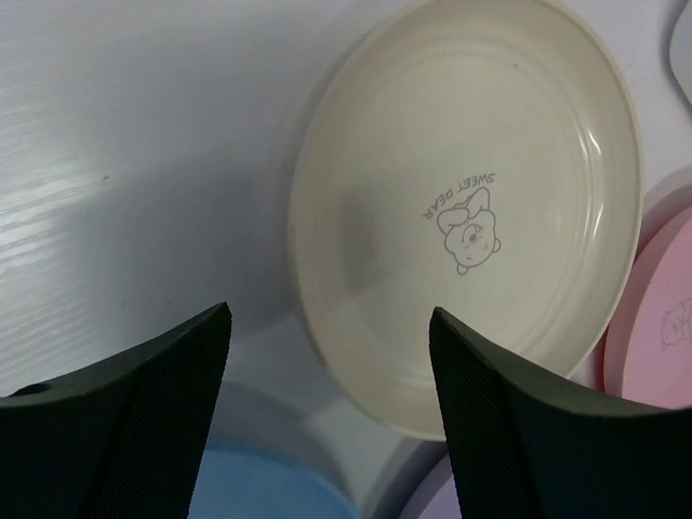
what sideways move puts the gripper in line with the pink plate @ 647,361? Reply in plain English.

It comes to 219mm right.

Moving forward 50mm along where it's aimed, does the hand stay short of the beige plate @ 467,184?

yes

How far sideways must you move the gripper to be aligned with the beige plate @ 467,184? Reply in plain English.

Something like 64mm right.

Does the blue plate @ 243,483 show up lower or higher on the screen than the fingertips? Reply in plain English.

The blue plate @ 243,483 is lower in the picture.

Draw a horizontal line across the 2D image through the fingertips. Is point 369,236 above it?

Yes.

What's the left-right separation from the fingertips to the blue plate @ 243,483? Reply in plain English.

About 36mm left.

